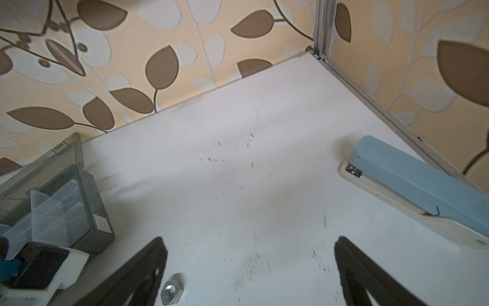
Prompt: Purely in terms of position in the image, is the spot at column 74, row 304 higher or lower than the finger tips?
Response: lower

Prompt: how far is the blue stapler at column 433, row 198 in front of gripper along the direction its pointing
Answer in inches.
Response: around 3.3in

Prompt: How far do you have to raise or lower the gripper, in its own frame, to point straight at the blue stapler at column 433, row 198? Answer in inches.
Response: 1.5in down

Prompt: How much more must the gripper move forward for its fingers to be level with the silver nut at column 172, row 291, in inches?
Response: around 2.6in

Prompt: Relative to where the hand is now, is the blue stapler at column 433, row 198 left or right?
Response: right

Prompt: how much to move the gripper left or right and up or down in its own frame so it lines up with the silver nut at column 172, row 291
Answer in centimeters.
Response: 10.6cm to the left and 18.0cm down

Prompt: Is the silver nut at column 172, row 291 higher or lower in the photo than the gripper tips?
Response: lower

